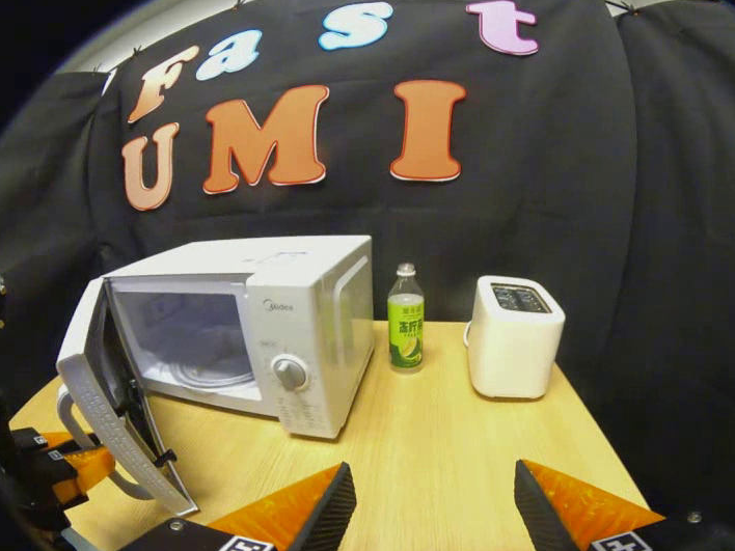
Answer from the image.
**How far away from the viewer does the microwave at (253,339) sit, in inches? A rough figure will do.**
around 14 inches

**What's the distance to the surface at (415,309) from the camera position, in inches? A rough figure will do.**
around 20 inches

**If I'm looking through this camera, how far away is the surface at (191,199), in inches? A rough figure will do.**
around 32 inches

